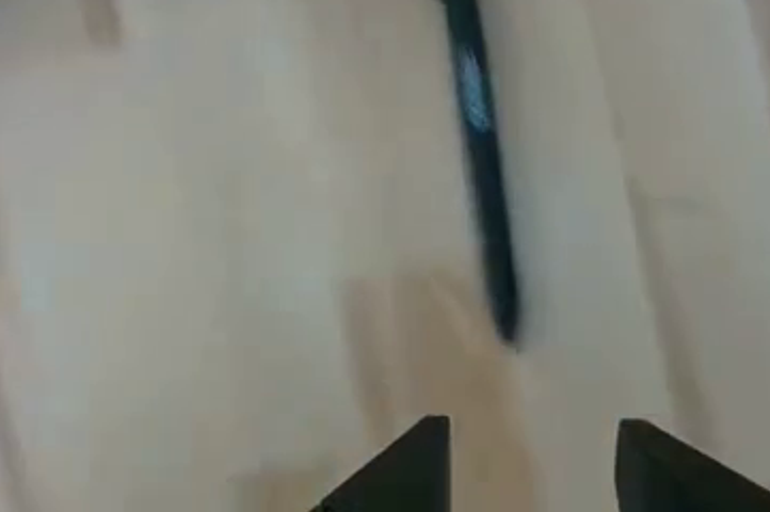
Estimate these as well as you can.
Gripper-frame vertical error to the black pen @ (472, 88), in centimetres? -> 5.2 cm up.
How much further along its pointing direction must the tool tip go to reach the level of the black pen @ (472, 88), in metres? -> 0.110 m.
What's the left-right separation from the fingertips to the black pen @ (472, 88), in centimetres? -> 1.0 cm left.
